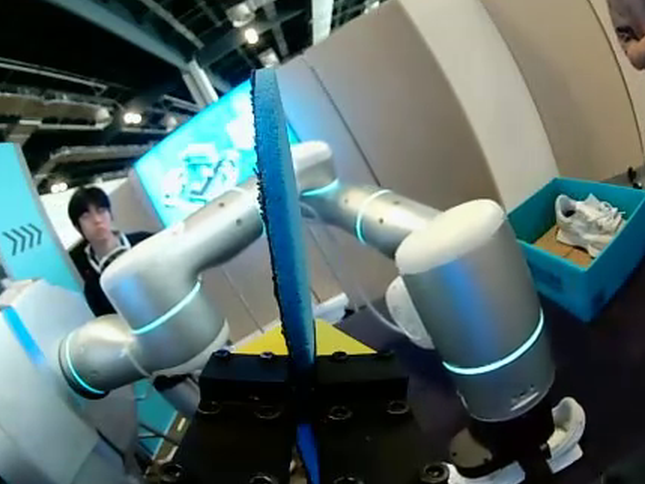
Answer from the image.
Looking at the spot at (53, 133) and the insole at (283, 224), what sits nearer the lens is the insole at (283, 224).
Of the spot at (519, 53) and the spot at (107, 143), the more remote from the camera is the spot at (107, 143).
Between the spot at (96, 5) and the spot at (397, 163), the more distant from the lens is the spot at (96, 5).
